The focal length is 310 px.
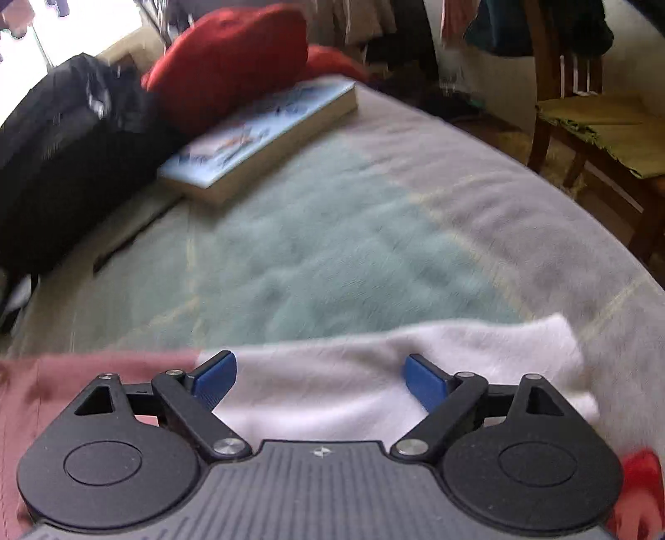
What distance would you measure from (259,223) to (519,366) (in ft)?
0.708

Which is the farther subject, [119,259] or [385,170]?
[119,259]

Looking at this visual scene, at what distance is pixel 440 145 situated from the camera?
0.275 meters

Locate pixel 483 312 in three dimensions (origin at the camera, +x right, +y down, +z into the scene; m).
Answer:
(0.086, 0.014, 0.150)

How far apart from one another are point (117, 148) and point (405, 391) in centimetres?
41.8

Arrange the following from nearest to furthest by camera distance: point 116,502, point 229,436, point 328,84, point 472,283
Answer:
point 116,502, point 229,436, point 472,283, point 328,84

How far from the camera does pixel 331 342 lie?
162 mm

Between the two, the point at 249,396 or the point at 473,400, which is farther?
the point at 249,396

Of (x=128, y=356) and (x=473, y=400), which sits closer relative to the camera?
(x=473, y=400)

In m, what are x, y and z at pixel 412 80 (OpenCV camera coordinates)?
(0.499, -1.127, 1.384)

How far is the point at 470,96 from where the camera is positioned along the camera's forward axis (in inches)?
48.10

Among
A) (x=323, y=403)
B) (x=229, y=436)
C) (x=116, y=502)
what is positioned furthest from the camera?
(x=323, y=403)

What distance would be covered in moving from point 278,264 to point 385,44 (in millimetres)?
1530

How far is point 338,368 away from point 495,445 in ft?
0.337

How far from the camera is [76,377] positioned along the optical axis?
0.184 meters

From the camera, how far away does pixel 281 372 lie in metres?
0.158

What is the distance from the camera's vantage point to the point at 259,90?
1.581ft

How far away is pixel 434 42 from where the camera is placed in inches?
46.71

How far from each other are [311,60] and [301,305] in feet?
1.964

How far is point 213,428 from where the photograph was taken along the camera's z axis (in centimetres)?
6.2

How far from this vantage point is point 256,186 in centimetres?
29.8

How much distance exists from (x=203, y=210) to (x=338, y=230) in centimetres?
16.1

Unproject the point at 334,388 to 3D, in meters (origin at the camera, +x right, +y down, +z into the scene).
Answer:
(0.006, 0.050, 0.145)
